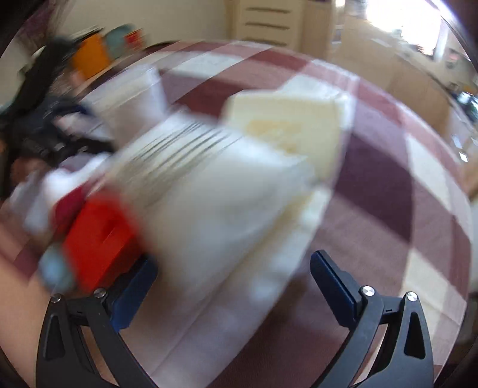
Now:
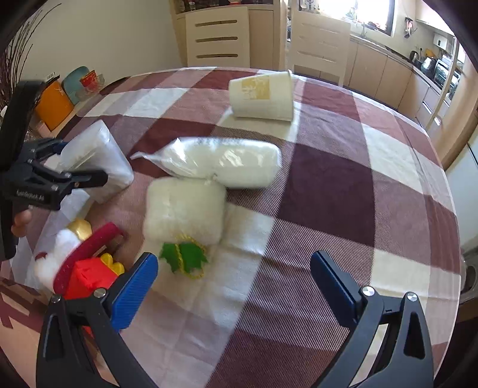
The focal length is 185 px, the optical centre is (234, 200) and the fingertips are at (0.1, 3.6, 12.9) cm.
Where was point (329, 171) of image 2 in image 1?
[381, 163]
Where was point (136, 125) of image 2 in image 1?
[186, 79]
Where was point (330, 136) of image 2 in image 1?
[379, 134]
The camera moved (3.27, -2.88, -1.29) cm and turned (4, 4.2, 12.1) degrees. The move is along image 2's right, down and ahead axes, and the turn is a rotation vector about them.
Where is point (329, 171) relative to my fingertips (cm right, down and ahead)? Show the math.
Same point in image 1: (381, 163)
Lens distortion: too large to triangulate
Depth by eye ≈ 19.0 cm
Right of the camera ≈ 10.9 cm
Down from the camera ≈ -3.4 cm
From the fingertips = (right, down, depth) - fingertips = (10.9, -3.4, 19.0) - (0.1, 3.6, 12.9) = (10.8, -7.0, 6.1) cm
Between the fingers? no
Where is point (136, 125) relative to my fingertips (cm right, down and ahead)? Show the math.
Same point in image 1: (186, 79)
Lens distortion: too large to triangulate
Depth by eye ≈ 26.0 cm
Right of the camera ≈ -16.4 cm
Down from the camera ≈ -12.6 cm
From the fingertips = (right, down, depth) - fingertips = (-16.4, -12.6, 26.0) - (0.1, 3.6, 12.9) = (-16.5, -16.2, 13.1) cm
Between the fingers? no
